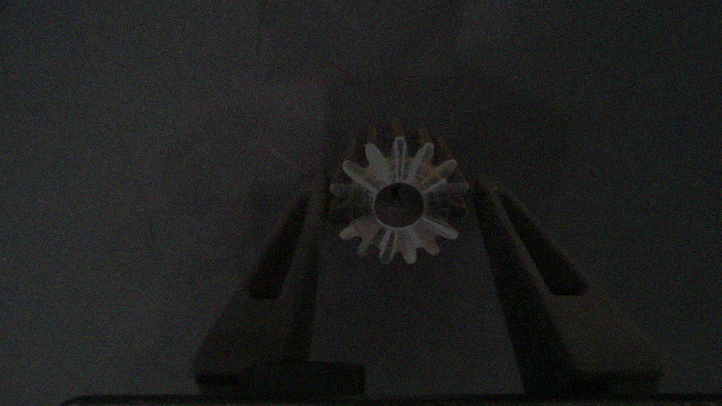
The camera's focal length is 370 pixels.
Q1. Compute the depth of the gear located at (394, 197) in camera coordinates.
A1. around 4.5 in

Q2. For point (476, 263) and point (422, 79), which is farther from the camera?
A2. point (476, 263)

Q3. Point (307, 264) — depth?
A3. around 3.4 in

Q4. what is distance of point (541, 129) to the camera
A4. around 4.9 in

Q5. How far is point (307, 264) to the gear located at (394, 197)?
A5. around 1.5 in

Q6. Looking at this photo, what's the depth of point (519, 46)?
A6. around 4.5 in

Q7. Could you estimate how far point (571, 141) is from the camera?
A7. around 5.0 in

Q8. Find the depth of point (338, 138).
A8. around 5.0 in

